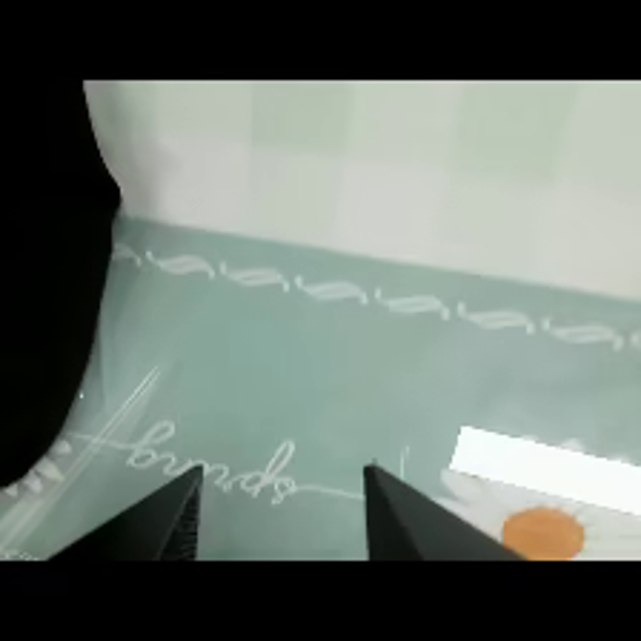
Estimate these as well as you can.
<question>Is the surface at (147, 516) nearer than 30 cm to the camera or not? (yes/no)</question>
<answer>yes</answer>
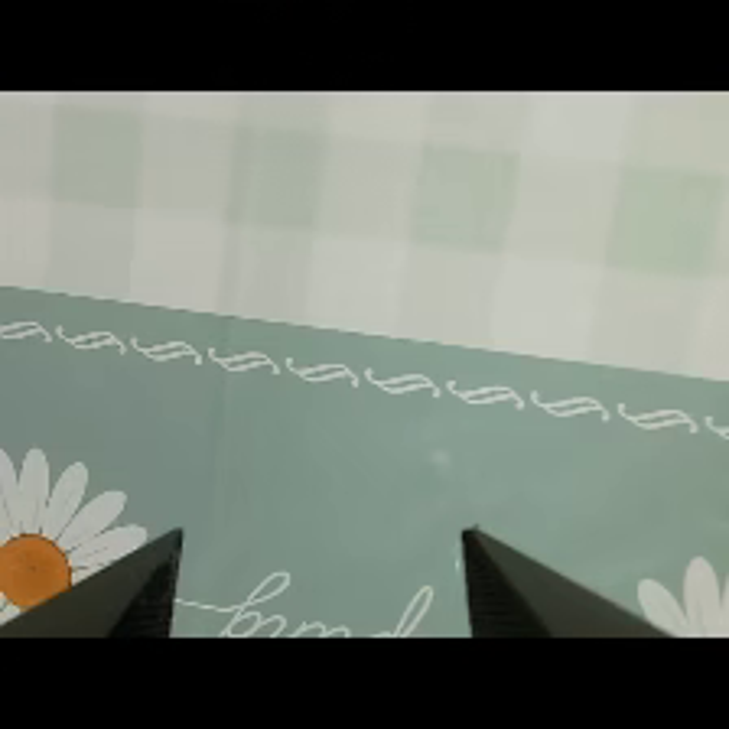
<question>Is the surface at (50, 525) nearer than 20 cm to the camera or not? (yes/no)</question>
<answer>no</answer>
